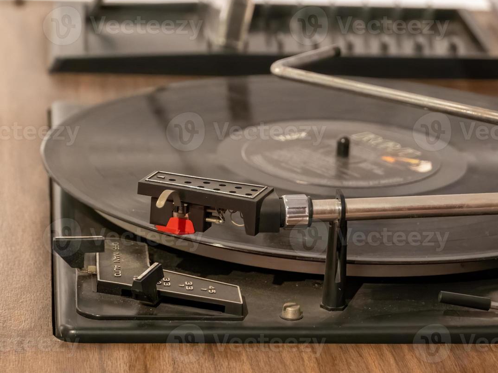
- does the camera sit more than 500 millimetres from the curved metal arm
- yes
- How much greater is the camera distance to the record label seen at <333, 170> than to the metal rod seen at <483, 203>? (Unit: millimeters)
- 155 millimetres
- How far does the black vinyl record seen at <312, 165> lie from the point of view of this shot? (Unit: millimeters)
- 754 millimetres
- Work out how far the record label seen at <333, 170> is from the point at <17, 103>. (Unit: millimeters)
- 239 millimetres
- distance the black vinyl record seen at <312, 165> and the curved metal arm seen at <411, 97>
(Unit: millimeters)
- 64 millimetres
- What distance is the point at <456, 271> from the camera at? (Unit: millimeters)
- 642 millimetres
